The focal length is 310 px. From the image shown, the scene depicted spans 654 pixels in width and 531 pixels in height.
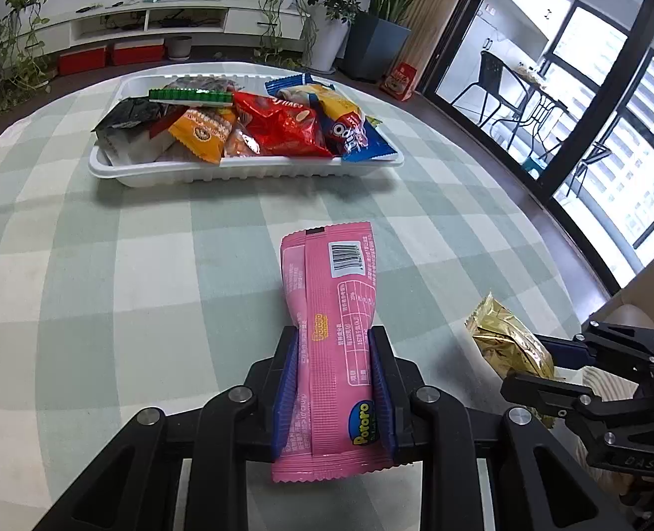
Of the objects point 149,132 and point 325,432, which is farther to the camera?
point 149,132

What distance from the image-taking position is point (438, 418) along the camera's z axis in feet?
0.22

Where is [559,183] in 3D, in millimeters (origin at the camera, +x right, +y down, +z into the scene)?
(1763, -605, 1770)

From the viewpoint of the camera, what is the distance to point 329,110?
24.8cm

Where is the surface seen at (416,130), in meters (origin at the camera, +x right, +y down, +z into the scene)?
(0.154, -0.234, 0.478)

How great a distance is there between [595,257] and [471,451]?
259.9cm

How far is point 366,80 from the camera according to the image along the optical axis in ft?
7.25

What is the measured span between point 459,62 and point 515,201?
1.59 m

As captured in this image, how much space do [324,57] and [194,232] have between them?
2.33m

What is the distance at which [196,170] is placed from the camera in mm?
220

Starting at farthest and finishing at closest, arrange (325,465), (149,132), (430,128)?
1. (430,128)
2. (149,132)
3. (325,465)

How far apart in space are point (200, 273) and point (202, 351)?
0.05 metres

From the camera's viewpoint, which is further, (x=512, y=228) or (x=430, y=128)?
(x=430, y=128)

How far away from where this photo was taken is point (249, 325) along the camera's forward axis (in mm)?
178

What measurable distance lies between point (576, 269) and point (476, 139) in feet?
4.71

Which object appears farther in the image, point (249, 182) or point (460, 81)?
point (460, 81)

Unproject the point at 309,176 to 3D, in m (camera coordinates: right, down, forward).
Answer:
(-0.017, -0.085, 0.283)

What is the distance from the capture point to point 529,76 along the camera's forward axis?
7.476 ft

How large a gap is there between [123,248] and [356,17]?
249.1 centimetres

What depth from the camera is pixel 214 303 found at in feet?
0.58

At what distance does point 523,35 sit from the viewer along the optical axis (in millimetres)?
2041

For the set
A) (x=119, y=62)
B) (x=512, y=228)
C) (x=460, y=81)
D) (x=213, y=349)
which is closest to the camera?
(x=213, y=349)

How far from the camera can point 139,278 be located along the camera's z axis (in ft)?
0.56
